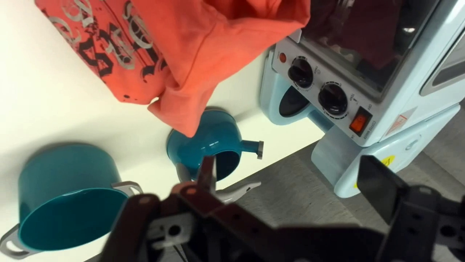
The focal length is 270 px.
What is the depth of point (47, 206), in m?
0.360
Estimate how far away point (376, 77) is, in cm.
26.4
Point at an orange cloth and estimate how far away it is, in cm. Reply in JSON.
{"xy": [162, 47], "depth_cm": 18.3}
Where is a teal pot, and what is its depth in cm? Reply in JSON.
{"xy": [59, 205], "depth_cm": 37.3}
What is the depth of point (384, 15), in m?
0.290
